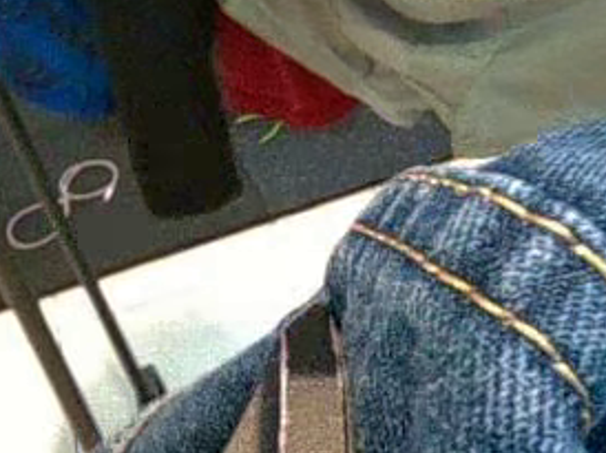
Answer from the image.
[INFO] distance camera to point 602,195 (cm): 8
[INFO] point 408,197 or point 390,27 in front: point 408,197
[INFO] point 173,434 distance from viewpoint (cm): 13
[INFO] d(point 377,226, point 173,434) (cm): 6
